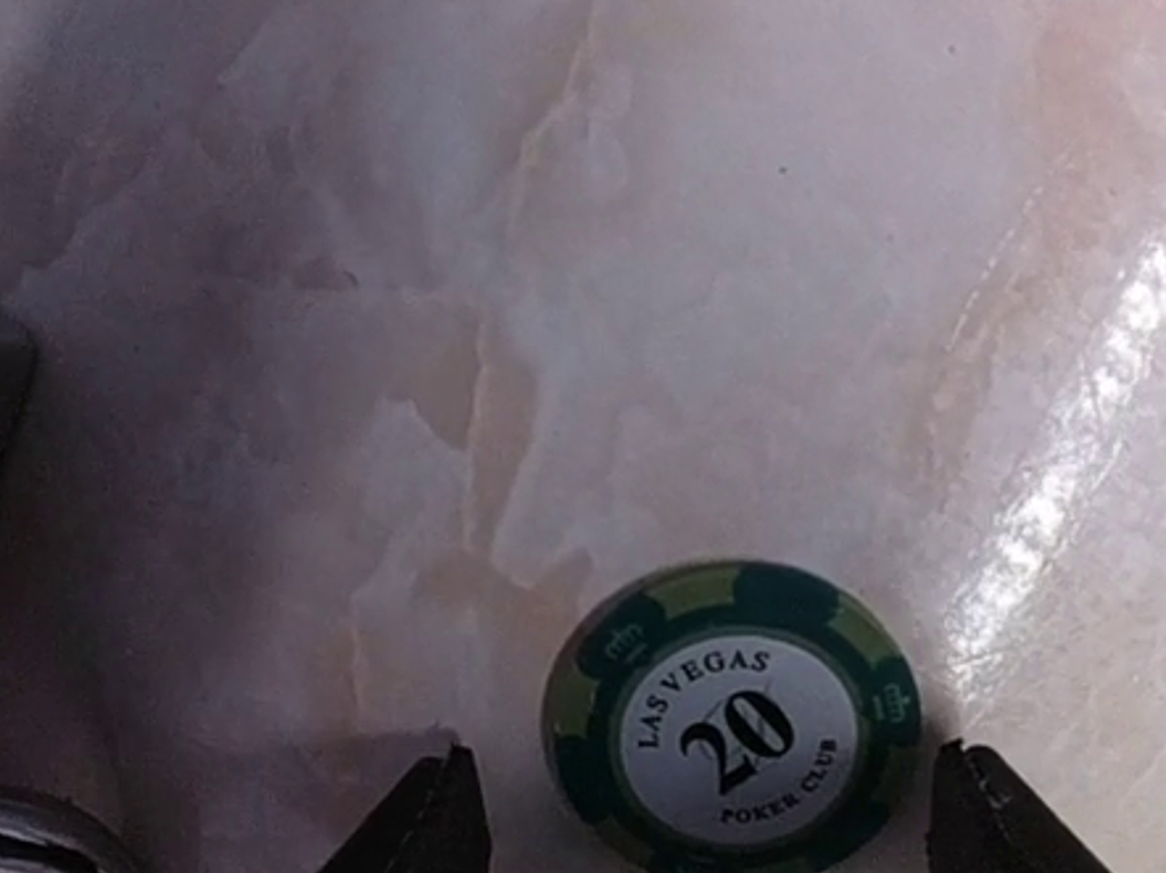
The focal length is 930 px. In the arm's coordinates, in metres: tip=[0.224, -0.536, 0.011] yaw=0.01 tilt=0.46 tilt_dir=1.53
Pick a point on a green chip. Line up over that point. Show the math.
Green chip: pixel (729, 705)
Spot straight below the gripper: (705, 794)
Offset right in the picture ≈ 0.003 m
Offset up in the picture ≈ 0.011 m
Picture right, in the arm's axes = (cos(yaw), sin(yaw)) = (cos(0.01), sin(0.01)) = (1.000, 0.010)
Picture up, in the arm's axes = (-sin(yaw), cos(yaw)) = (-0.010, 1.000)
Move = offset right × picture right + offset up × picture up = 0.003 × (1.000, 0.010) + 0.011 × (-0.010, 1.000) = (0.003, 0.011) m
New position = tip + move = (0.224, -0.536) + (0.003, 0.011) = (0.227, -0.525) m
Distance to move = √(0.003² + 0.011²) = 0.011 m
Already lined up (within 0.02 m)? 0.011 < 0.02, so yes
